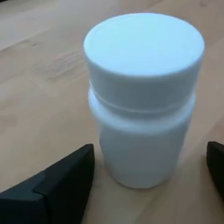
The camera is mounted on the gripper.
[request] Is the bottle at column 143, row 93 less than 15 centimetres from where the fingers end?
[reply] yep
